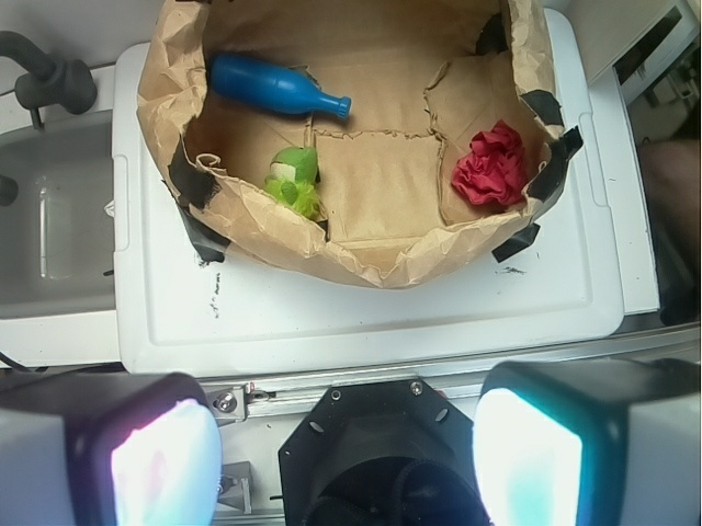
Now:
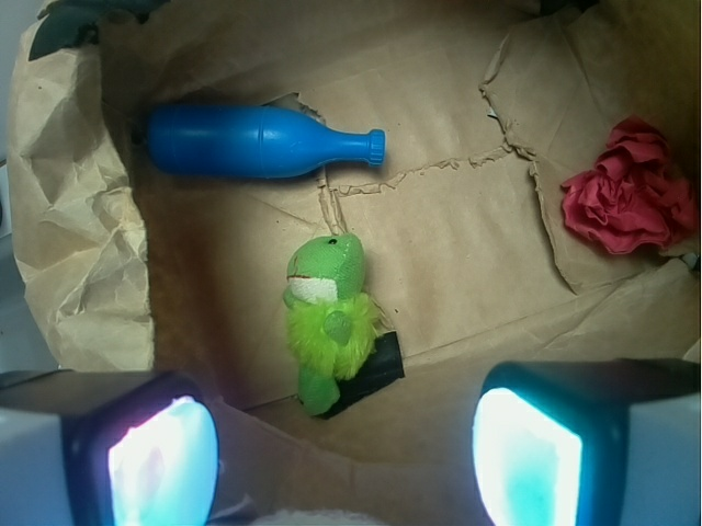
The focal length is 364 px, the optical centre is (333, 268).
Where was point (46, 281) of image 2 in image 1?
[150, 104]
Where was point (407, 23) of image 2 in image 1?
[388, 41]
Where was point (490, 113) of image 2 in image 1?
[426, 108]
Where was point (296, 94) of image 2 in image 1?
[306, 66]
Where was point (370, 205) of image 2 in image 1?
[334, 145]
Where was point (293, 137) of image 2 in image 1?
[295, 88]
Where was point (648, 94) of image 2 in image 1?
[525, 112]
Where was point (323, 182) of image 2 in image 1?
[308, 123]
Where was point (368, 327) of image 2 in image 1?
[307, 201]
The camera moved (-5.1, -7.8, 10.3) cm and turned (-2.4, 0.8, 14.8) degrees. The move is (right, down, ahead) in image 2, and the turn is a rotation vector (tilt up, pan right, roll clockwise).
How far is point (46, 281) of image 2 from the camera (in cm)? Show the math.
Same point in image 1: (150, 104)
Lens distortion: too large to triangulate
Depth: about 9.4 cm
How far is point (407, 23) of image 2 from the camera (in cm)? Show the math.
Same point in image 1: (388, 41)
Lens distortion: too large to triangulate
Depth: about 19.1 cm
